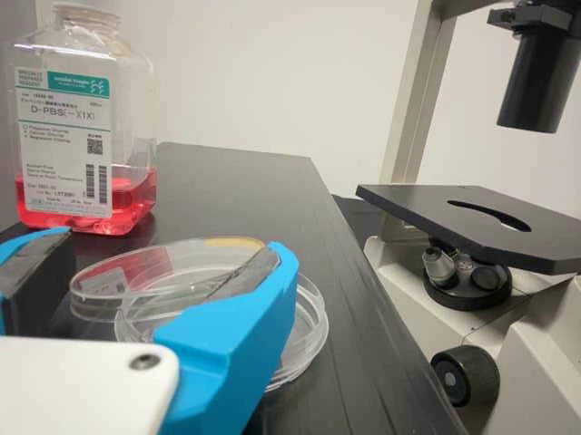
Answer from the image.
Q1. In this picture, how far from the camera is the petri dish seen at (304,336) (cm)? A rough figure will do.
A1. The petri dish seen at (304,336) sits about 18 cm away.

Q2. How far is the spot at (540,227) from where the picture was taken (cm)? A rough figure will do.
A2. Somewhere near 34 cm.

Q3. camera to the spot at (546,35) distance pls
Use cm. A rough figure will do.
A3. About 30 cm.

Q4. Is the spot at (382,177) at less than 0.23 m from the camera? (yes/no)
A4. No.

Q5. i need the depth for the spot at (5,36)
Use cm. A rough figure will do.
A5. Roughly 29 cm.

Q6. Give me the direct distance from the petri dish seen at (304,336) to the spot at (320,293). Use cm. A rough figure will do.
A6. The distance is about 6 cm.

